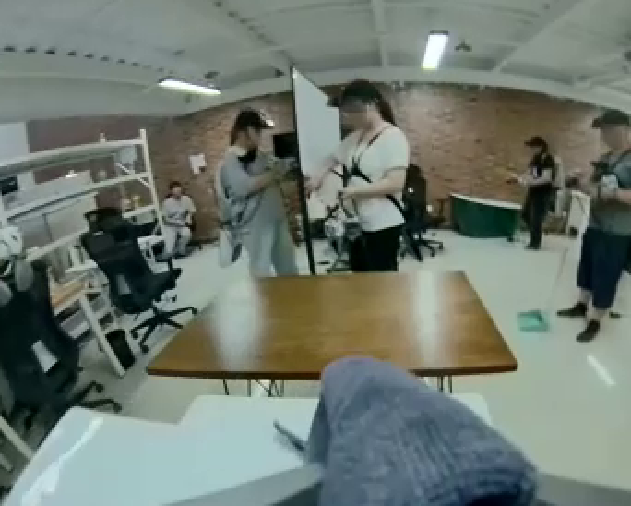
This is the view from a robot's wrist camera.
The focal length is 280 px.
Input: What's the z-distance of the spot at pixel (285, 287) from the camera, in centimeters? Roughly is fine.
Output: 111 centimeters
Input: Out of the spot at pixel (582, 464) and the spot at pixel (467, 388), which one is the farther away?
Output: The spot at pixel (467, 388)
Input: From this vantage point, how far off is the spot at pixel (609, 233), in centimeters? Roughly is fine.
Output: 116 centimeters
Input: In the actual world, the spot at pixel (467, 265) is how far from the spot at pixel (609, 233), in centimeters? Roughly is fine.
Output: 166 centimeters
